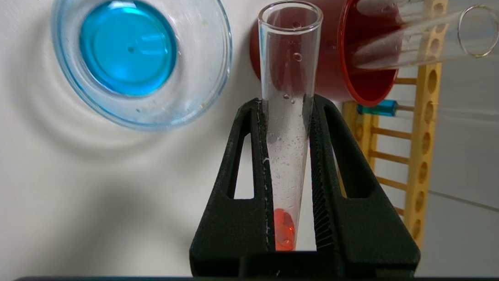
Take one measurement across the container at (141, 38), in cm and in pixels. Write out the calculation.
Actual span ≈ 11.0 cm
Edges: (53, 40), (231, 40)
Apparent span = 231 − 53 = 178 px
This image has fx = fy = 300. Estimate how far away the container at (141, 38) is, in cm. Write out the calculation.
Distance = focal length × actual span / apparent span = 300 × 11.0 / 178 = 18.5 cm
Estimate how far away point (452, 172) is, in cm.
45.0
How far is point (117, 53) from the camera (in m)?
0.170
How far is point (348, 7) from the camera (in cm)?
16.8
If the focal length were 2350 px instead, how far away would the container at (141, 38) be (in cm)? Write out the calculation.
Distance = focal length × actual span / apparent span = 2350 × 11.0 / 178 = 145.2 cm
